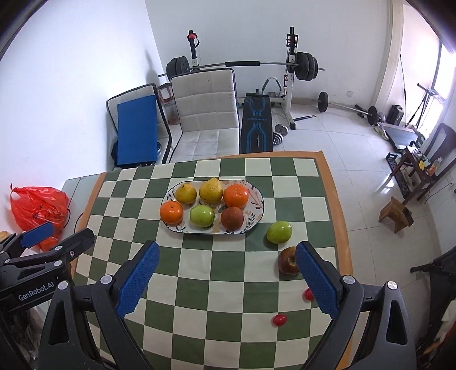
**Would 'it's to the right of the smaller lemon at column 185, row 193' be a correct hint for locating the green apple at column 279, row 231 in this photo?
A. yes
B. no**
A.

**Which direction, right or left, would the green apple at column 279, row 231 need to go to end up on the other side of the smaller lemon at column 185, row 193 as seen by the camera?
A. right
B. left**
B.

